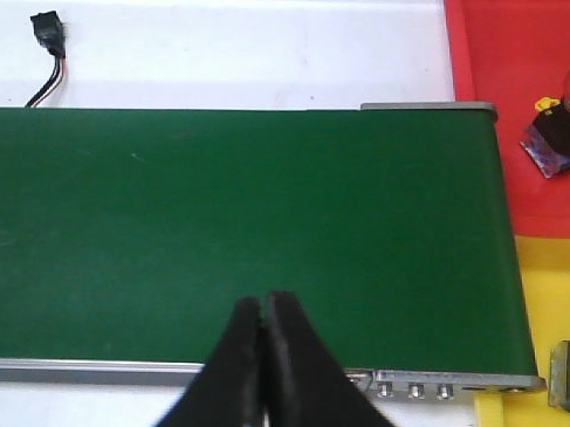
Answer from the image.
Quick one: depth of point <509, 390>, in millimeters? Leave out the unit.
286
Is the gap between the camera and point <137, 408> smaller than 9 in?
No
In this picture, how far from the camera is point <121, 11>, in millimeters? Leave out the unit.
465
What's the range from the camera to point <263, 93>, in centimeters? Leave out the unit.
43.0
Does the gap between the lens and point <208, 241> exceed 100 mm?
Yes
